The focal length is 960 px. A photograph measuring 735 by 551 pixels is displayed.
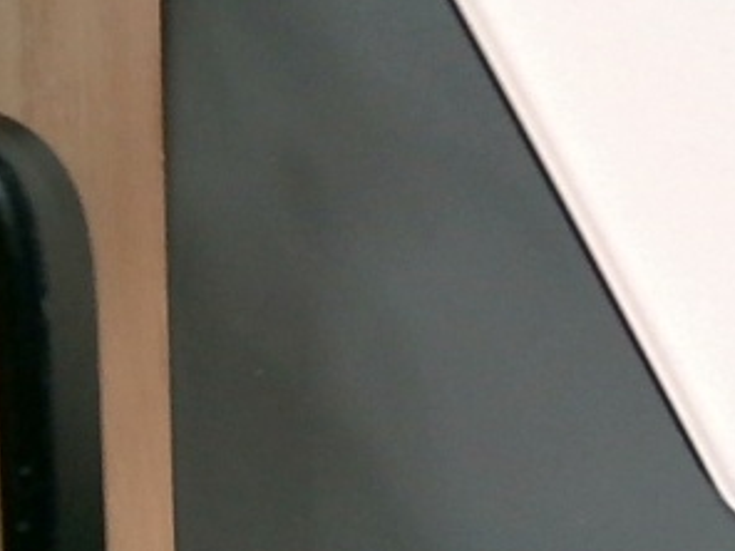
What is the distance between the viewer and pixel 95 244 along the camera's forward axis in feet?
0.709

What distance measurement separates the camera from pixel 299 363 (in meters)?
0.402

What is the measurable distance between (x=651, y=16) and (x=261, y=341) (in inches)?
7.95

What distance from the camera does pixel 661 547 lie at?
380 millimetres

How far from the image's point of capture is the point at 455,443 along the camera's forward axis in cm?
39.3

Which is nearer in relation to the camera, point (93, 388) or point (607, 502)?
point (93, 388)

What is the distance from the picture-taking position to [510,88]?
1.181 ft

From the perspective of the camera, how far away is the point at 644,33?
34.8cm

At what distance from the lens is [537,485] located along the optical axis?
1.272ft

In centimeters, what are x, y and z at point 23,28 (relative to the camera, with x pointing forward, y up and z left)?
(19.0, 4.8, 6.6)

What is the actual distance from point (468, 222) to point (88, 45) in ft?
0.622

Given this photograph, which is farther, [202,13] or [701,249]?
[202,13]

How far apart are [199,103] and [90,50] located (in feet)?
0.569

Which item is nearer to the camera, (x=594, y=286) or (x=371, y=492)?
(x=594, y=286)

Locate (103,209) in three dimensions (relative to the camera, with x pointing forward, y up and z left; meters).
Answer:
(0.221, 0.015, 0.059)

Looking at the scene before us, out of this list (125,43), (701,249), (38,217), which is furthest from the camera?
(701,249)

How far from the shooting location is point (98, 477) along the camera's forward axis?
12.4 centimetres

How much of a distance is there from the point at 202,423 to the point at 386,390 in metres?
0.082

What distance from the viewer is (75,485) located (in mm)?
119

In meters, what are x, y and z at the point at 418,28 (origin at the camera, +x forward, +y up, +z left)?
(0.368, 0.095, -0.020)

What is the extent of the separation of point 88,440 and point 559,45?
0.912 ft

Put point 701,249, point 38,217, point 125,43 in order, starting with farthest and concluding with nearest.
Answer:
1. point 701,249
2. point 125,43
3. point 38,217

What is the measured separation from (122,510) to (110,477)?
1.0cm
